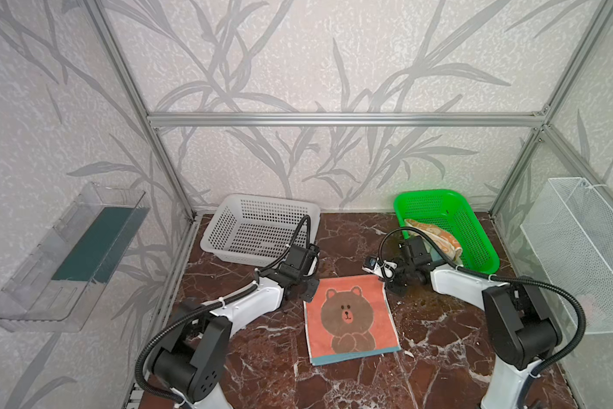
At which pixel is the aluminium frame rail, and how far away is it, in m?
(154, 119), 0.959 m
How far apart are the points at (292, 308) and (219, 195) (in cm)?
54.5
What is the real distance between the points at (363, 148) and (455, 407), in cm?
80.3
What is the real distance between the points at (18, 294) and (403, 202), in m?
1.070
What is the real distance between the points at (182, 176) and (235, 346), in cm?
63.4
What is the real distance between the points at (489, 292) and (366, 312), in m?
0.482
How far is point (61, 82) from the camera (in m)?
0.685
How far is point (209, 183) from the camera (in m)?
1.175
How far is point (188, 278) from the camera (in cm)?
105.4
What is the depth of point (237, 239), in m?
1.150
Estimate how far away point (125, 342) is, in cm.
89.7
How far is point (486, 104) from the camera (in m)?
0.958
